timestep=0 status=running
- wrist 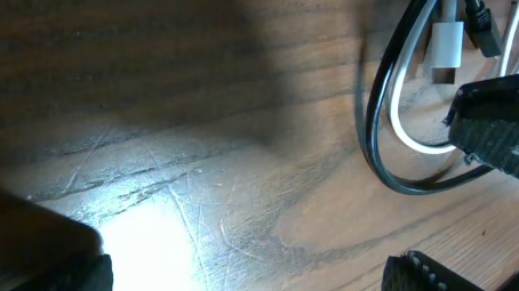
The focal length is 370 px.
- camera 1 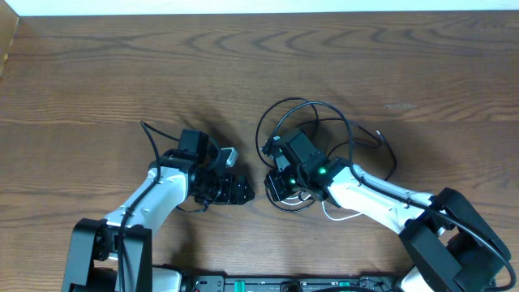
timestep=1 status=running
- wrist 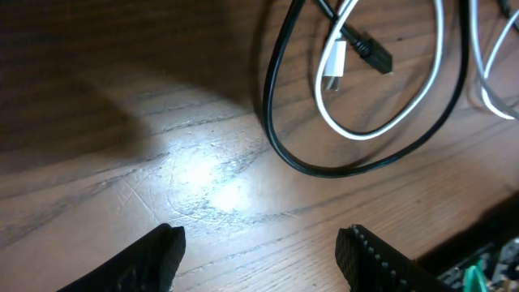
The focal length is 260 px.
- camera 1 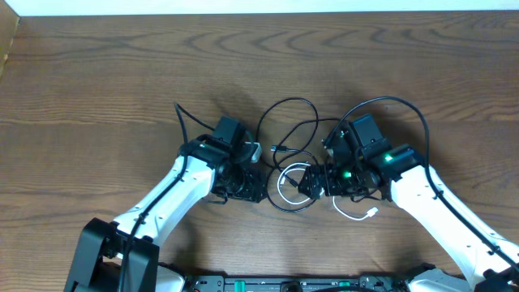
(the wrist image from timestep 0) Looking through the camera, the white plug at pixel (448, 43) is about 14 cm away.
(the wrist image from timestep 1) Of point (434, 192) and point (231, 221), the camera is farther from point (434, 192).
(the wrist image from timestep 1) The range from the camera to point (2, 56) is 9 cm.
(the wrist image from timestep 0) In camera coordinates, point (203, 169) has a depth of 11 cm.
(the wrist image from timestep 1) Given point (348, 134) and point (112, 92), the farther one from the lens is point (348, 134).
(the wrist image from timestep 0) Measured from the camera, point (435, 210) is 19 cm away.
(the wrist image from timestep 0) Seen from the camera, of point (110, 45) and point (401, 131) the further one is point (401, 131).
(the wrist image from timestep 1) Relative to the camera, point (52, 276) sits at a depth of 12 cm.
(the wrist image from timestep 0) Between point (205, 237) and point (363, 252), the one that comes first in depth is point (205, 237).
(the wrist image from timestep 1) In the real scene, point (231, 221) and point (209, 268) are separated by 3 cm, point to point.
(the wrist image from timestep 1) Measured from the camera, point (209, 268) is 16 cm away.
